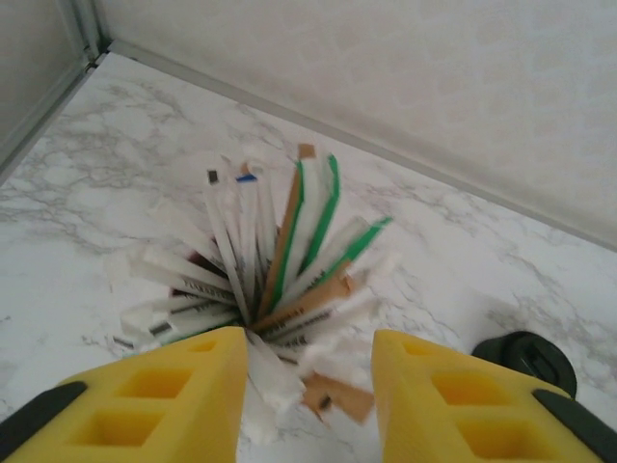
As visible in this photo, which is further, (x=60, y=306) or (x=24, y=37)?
(x=24, y=37)

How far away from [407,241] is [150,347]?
36.3cm

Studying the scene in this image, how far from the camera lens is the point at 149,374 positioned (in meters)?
0.070

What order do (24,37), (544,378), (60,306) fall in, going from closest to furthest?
1. (60,306)
2. (544,378)
3. (24,37)

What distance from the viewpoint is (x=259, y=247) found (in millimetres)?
254

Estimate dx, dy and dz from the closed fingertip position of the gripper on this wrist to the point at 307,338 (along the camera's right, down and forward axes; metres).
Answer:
(-0.001, 0.039, 0.145)

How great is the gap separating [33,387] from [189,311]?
0.661 feet

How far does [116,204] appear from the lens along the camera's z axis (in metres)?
0.399

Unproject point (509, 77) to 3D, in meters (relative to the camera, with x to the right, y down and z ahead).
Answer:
(0.214, -0.161, 0.396)

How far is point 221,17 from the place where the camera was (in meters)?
0.435

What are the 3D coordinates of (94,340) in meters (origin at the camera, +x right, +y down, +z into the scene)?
(-0.193, 0.101, 0.341)

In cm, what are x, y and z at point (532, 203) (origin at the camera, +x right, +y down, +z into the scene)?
(32.8, -3.9, 54.4)

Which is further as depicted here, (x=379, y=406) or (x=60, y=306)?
(x=60, y=306)

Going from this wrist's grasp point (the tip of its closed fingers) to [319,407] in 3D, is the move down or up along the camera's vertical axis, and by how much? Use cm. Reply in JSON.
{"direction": "down", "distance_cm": 4.8}

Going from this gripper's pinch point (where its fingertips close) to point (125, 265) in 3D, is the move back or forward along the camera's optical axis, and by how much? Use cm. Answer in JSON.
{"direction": "forward", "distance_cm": 8.6}

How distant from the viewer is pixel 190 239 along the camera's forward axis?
22.2 centimetres

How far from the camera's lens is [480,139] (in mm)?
479

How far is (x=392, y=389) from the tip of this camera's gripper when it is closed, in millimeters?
26

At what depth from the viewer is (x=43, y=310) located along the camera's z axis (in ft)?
1.118

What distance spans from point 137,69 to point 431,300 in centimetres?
46.4

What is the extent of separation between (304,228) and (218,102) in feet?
1.068

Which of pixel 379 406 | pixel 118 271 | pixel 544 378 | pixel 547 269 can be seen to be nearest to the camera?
pixel 379 406

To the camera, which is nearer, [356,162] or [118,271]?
[118,271]

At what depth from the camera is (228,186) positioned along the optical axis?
20.7cm

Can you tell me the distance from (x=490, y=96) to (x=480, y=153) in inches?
3.75

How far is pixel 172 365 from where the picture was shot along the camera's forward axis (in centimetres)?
7.1

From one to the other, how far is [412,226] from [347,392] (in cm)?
34.1
